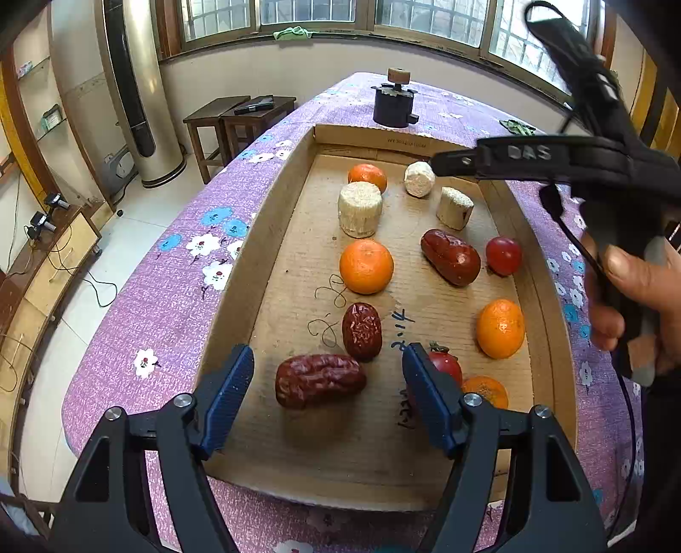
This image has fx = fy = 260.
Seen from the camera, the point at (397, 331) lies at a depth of 152 mm.
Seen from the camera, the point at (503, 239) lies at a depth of 172 mm.
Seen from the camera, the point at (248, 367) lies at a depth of 107 mm.
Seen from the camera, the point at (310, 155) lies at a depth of 248 mm.
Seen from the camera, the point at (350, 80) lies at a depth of 499 mm.
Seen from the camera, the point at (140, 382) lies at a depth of 120 mm.
